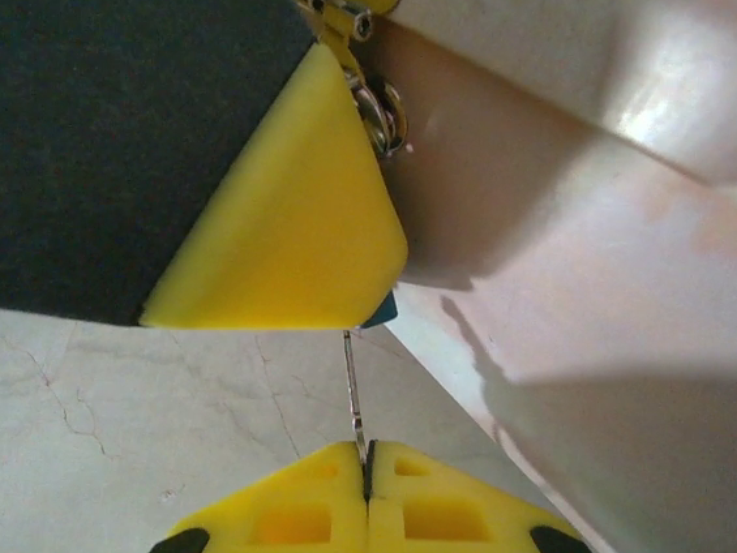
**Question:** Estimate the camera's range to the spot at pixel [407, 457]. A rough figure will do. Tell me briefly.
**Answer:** Roughly 84 millimeters.

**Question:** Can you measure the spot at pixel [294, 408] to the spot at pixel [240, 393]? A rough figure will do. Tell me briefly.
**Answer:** Just about 24 millimeters.

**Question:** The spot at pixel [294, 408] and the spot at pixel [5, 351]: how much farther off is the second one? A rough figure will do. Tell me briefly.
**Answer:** About 56 millimeters.

